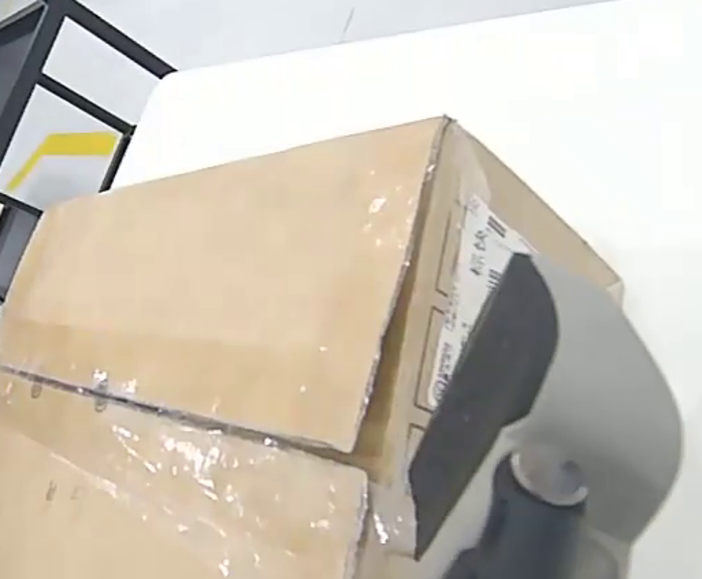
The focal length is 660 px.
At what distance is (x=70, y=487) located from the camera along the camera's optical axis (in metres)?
0.300

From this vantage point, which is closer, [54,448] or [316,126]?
[54,448]

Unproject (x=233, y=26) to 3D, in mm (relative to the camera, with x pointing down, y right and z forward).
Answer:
(-709, -318, 1763)

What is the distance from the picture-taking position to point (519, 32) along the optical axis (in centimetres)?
43.9

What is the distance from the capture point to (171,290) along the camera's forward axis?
0.302 meters

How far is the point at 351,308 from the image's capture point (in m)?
0.235

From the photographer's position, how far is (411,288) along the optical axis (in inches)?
8.93

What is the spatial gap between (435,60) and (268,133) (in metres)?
0.163

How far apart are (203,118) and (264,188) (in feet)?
1.290

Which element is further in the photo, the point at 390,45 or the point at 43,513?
the point at 390,45

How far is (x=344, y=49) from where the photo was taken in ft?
1.774

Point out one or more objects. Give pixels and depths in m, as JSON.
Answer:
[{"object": "box", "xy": [201, 357], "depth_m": 0.273}]

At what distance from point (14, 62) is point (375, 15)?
0.870m

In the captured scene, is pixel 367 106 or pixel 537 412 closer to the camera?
pixel 537 412

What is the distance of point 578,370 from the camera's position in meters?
0.086

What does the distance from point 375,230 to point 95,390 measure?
0.167 metres

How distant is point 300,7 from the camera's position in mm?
1611

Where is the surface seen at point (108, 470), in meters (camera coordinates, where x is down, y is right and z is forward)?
(0.084, -0.108, 0.289)
